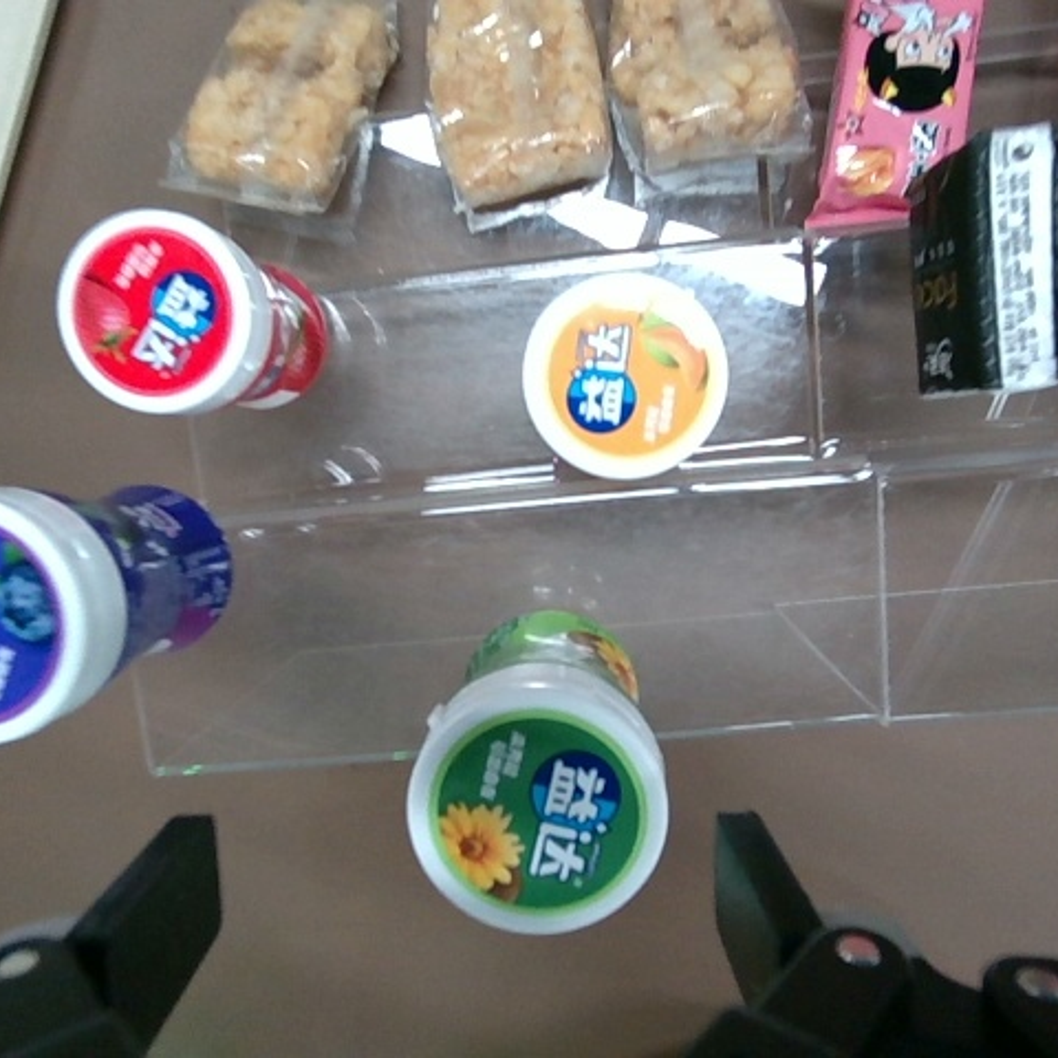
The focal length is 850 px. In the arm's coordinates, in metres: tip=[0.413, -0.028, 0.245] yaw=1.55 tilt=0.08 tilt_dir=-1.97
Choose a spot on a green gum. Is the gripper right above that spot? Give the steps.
Green gum: at (538, 803)
Where the gripper would land: (488, 779)
Error right in the picture ≈ 0.010 m
Error up in the picture ≈ -0.005 m
Picture right, in the arm's axes = (cos(yaw), sin(yaw)) = (cos(1.55), sin(1.55)) = (0.021, 1.000)
Picture up, in the arm's axes = (-sin(yaw), cos(yaw)) = (-1.000, 0.021)
Move = error right · picture right + error up · picture up = 0.010 · (0.021, 1.000) + (-0.005) · (-1.000, 0.021) = (0.005, 0.010) m
New position = tip + move = (0.413, -0.028) + (0.005, 0.010) = (0.418, -0.018) m
Length of the move = √(0.005² + 0.010²) = 0.011 m
Lined up (within 0.02 m)? 0.011 < 0.02, so yes
